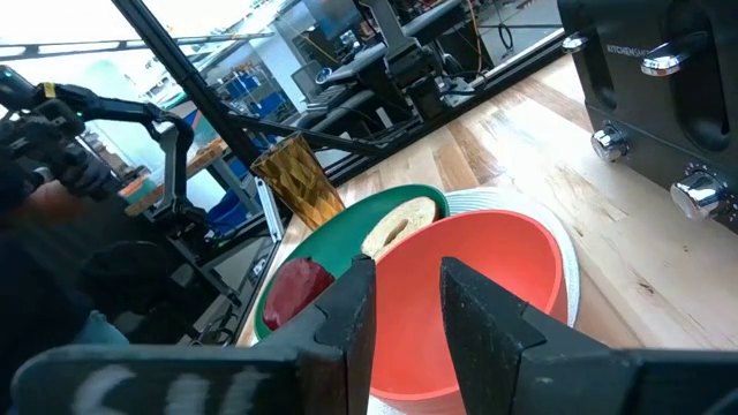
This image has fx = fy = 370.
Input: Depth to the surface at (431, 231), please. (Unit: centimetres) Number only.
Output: 28.6
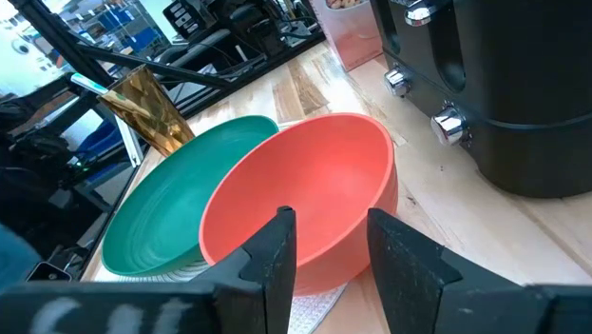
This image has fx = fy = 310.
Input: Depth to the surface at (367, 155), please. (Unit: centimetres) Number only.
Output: 23.4
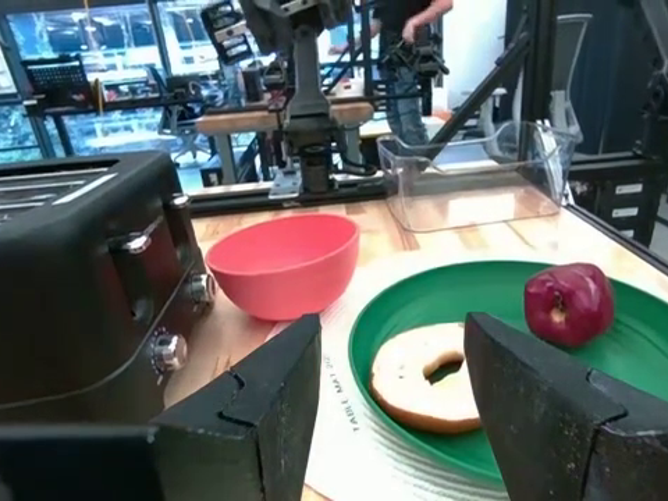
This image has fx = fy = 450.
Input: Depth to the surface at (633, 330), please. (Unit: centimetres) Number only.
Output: 35.3
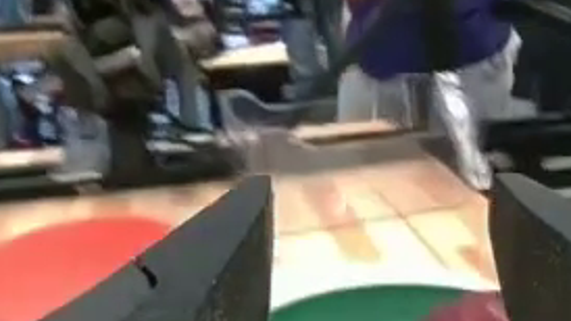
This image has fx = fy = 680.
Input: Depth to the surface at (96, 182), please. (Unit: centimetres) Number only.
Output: 78.9
